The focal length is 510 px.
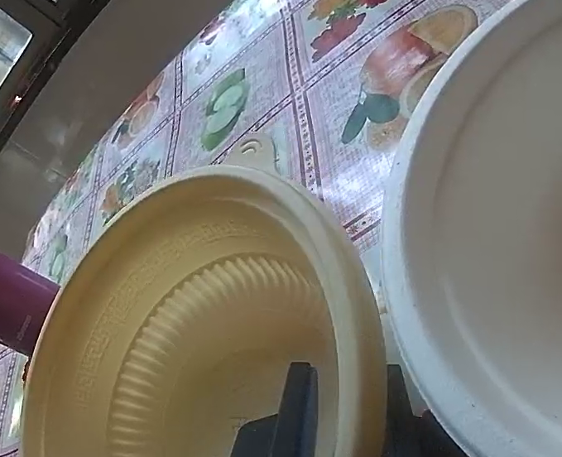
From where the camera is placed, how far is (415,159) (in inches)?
4.59

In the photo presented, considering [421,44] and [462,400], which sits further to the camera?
[421,44]

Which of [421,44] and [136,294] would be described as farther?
[421,44]

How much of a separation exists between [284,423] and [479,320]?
0.046m

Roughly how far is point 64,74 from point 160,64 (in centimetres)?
25.4

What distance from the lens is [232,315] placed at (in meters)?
0.185

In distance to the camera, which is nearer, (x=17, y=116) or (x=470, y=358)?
(x=470, y=358)

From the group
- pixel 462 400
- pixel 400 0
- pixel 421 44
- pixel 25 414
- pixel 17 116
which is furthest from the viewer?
pixel 17 116

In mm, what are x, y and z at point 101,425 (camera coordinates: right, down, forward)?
(-72, 75, 180)

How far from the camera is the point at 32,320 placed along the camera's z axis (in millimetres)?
345

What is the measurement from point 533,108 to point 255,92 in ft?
0.782

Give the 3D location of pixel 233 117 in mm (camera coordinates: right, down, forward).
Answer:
(-32, -74, 336)

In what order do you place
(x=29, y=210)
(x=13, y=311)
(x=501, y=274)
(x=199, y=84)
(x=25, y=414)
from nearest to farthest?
(x=501, y=274)
(x=25, y=414)
(x=13, y=311)
(x=199, y=84)
(x=29, y=210)

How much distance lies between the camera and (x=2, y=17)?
1177 millimetres

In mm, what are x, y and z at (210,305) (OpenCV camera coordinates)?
(-27, 28, 188)

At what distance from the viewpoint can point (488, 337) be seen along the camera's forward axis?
97 mm

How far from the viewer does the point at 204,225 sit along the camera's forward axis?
0.598 ft

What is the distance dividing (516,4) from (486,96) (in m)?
0.028

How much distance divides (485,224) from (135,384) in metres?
0.144

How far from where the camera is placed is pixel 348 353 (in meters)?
0.097

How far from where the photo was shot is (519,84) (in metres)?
0.116

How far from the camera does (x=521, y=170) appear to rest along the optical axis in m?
0.118

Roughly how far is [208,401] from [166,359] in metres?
0.023
